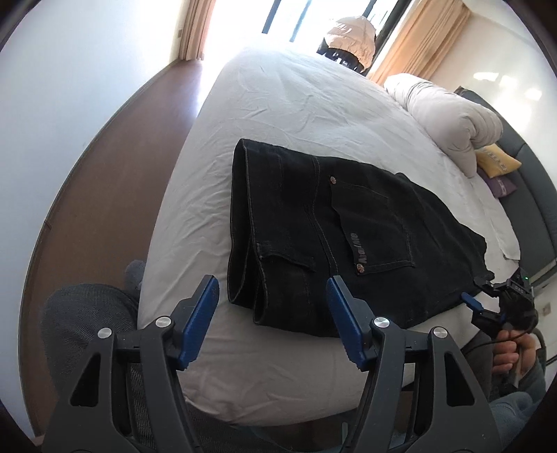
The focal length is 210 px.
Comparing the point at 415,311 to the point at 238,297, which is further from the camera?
the point at 415,311

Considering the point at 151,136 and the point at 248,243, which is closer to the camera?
the point at 248,243

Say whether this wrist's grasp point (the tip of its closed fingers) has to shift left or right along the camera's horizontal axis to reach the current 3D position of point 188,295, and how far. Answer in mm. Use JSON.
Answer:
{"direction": "left", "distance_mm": 72}

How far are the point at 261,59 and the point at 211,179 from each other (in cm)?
66.7

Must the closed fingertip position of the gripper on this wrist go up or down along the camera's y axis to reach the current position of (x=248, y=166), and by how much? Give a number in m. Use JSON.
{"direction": "up", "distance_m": 0.096}

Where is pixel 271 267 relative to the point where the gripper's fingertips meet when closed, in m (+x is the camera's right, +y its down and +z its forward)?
(-0.002, -0.004, 0.032)

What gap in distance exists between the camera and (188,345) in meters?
0.068

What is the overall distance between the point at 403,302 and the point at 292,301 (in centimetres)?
16.6

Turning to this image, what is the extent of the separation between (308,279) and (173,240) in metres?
0.129

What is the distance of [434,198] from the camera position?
1.316ft

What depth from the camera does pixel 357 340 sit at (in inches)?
2.71

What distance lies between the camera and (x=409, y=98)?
110.5 cm

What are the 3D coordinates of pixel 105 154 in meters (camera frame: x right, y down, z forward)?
(-0.965, -0.412, 0.917)

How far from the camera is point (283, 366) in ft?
0.525

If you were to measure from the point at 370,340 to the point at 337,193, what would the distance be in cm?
22.2

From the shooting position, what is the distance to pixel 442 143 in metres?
0.915

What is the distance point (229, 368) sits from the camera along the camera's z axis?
14.7 centimetres

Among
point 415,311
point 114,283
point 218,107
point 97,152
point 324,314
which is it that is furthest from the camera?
point 97,152

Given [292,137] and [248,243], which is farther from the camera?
[292,137]

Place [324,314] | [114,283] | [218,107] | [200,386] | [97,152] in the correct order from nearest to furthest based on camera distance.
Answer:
[200,386] < [324,314] < [218,107] < [114,283] < [97,152]

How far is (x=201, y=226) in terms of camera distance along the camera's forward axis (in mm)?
206

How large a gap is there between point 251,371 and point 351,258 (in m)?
0.153

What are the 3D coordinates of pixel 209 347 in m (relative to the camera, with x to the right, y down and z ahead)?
(-0.053, 0.098, 0.151)

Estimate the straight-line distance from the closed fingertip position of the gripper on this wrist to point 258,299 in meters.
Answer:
0.038

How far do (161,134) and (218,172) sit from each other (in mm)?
1184

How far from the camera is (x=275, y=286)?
6.17 inches

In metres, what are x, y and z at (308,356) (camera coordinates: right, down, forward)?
(0.032, 0.119, 0.171)
